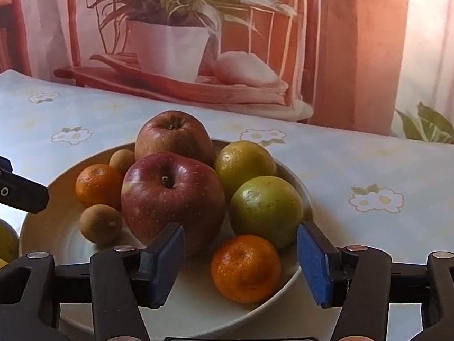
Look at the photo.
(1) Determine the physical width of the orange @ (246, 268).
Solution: 39 millimetres
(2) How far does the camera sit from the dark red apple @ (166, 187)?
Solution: 224 millimetres
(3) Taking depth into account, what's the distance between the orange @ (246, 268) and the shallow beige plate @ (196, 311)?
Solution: 41 millimetres
